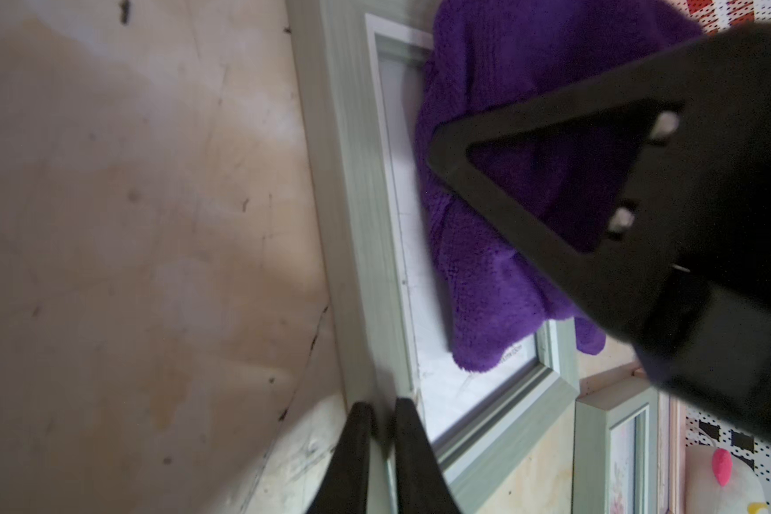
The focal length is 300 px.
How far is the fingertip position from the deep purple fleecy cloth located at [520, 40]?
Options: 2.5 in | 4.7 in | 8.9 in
4.7 in
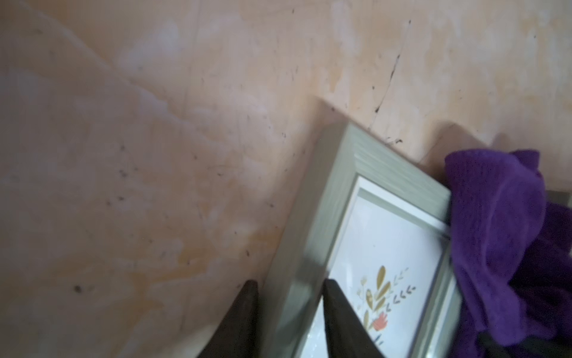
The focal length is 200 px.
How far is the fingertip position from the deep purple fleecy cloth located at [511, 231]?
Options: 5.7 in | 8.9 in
5.7 in
